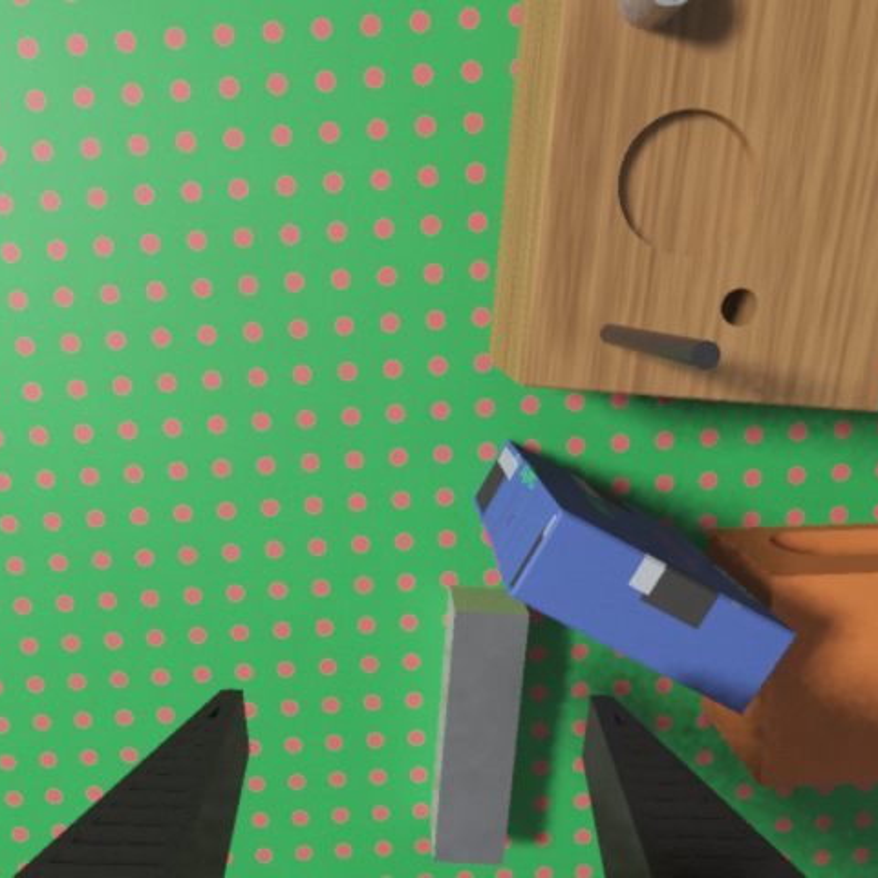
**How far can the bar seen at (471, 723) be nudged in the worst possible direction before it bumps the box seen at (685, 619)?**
1.9cm

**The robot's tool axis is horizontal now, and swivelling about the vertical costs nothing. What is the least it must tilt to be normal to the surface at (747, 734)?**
0 degrees

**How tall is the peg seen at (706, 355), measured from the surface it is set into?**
5.2cm

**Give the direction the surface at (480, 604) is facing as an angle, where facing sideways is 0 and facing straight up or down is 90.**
2 degrees

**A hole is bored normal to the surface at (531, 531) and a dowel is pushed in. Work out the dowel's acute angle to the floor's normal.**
90 degrees

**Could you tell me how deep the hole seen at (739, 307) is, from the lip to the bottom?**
1.2cm

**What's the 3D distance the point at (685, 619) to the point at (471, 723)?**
9.0cm

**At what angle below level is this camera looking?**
78 degrees

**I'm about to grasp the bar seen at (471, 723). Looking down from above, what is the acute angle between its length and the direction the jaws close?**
86 degrees

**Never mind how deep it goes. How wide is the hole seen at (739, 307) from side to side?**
0.8cm

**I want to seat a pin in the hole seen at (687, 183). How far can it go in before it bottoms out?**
0.3cm

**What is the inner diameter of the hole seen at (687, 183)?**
2.9cm

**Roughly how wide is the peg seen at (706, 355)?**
0.4cm

